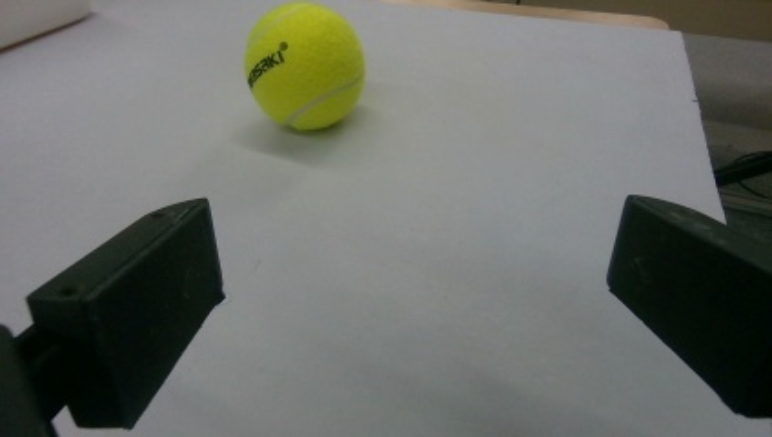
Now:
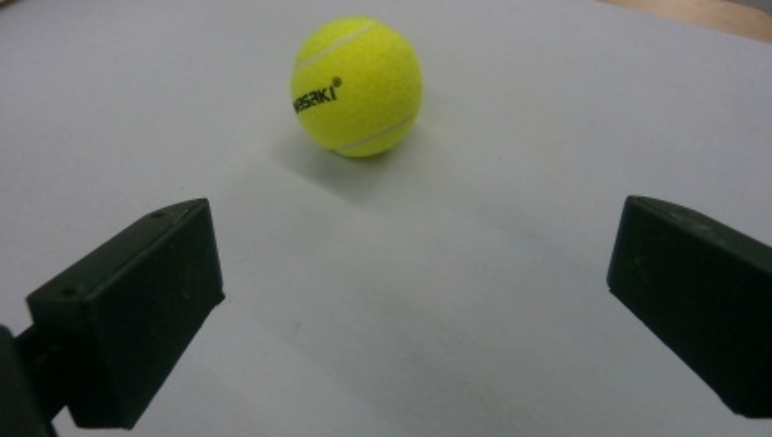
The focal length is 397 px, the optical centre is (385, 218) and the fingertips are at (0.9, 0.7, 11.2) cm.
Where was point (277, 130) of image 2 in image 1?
[237, 117]
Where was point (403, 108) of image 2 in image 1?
[346, 70]
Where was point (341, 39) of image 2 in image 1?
[285, 13]
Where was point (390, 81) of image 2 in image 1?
[331, 44]
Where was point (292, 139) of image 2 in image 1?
[251, 125]
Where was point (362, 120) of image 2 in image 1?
[309, 79]
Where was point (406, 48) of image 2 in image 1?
[344, 22]
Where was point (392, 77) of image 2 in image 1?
[332, 41]
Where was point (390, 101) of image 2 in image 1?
[333, 61]
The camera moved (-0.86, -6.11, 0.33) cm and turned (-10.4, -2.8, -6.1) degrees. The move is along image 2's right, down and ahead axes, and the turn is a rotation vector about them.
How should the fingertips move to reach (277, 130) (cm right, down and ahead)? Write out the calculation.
In image 1: (237, 117)
Lens distortion: small
Without the rotation = (237, 117) rotated by (10.4, 2.8, 6.1) degrees = (265, 23)
Disparity in y = 23 − 130 = -107 px
Pixels from centre = 23 − 218 = -195 px
Depth = (focal length × move down − pixels from centre × move ahead) ÷ disparity = (397 × (-6.11) − (-195) × 0.33) ÷ (-107) = (-2425.67 − (-64.35)) ÷ (-107) = -2361.32 ÷ (-107) = 22.1 cm
Right of the camera = (x − centre x) × depth ÷ focal length = (277 − 385) × 22.1 ÷ 397 = -6.0 cm
Down from the camera = (y − centre y) × depth ÷ focal length = (130 − 218) × 22.1 ÷ 397 = -4.9 cm
From the fingertips = (right, down, depth) − fingertips = (-6.0, -4.9, 22.1) − (0.9, 0.7, 11.2) = (-6.9, -5.6, 10.9) cm
Between the fingers? no
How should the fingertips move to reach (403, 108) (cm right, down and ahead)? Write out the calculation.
In image 1: (346, 70)
Lens distortion: small
Without the rotation = (346, 70) rotated by (10.4, 2.8, 6.1) degrees = (384, -21)
Disparity in y = -21 − 108 = -129 px
Pixels from centre = -21 − 218 = -239 px
Depth = (focal length × move down − pixels from centre × move ahead) ÷ disparity = (397 × (-6.11) − (-239) × 0.33) ÷ (-129) = (-2425.67 − (-78.87)) ÷ (-129) = -2346.8 ÷ (-129) = 18.2 cm
Right of the camera = (x − centre x) × depth ÷ focal length = (403 − 385) × 18.2 ÷ 397 = 0.8 cm
Down from the camera = (y − centre y) × depth ÷ focal length = (108 − 218) × 18.2 ÷ 397 = -5.0 cm
From the fingertips = (right, down, depth) − fingertips = (0.8, -5.0, 18.2) − (0.9, 0.7, 11.2) = (-0.1, -5.7, 7.0) cm
Between the fingers? no
